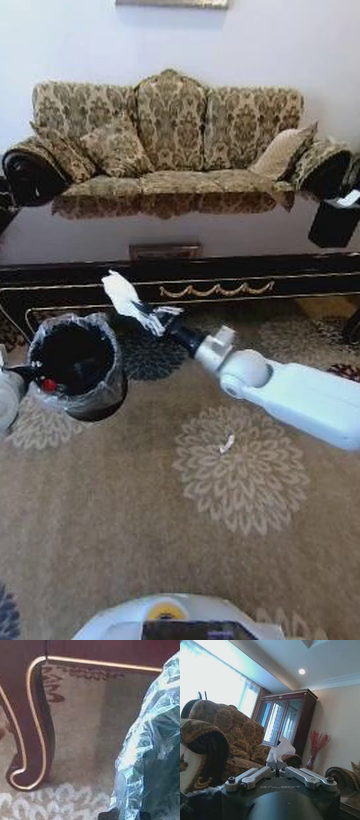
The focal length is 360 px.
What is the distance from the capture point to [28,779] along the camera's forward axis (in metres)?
0.772

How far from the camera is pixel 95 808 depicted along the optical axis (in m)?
0.758

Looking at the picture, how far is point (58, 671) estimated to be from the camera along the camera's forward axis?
120.3 centimetres

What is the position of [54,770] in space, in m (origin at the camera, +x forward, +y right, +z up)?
(0.849, -0.084, -0.096)

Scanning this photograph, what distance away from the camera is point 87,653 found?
56.9 centimetres

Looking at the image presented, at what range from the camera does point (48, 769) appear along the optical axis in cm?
76.0

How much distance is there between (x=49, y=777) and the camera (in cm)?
82.9

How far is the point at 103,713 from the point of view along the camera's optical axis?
1.050 meters

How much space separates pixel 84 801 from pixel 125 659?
348 mm

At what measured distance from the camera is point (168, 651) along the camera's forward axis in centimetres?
53.8

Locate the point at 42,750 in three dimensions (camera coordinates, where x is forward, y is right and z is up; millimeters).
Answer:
(722, -95, -41)

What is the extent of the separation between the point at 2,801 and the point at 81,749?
0.818ft

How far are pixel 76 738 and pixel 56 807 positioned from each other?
244mm

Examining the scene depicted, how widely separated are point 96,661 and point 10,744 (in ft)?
1.398

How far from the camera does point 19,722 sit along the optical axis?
0.687m

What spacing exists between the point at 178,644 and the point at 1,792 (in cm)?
49.2

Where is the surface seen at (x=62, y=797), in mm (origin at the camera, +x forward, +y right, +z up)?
(781, -60, -150)
